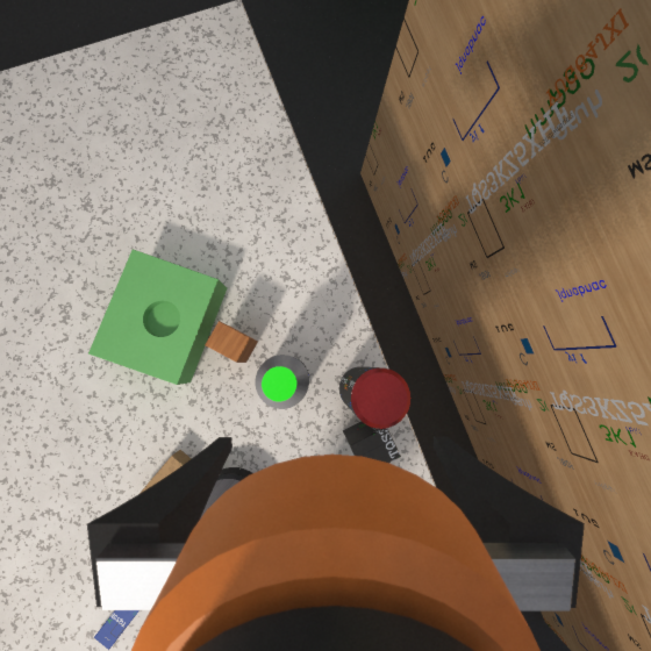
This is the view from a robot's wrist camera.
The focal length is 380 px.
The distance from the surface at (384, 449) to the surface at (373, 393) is 81 mm.
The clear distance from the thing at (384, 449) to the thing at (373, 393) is 10 mm.
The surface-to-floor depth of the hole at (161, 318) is 13 mm.
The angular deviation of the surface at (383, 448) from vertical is 90 deg.
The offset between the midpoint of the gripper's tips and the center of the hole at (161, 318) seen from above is 188 mm.
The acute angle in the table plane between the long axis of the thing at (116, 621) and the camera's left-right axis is 52 deg.
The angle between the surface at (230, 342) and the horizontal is 0 deg.
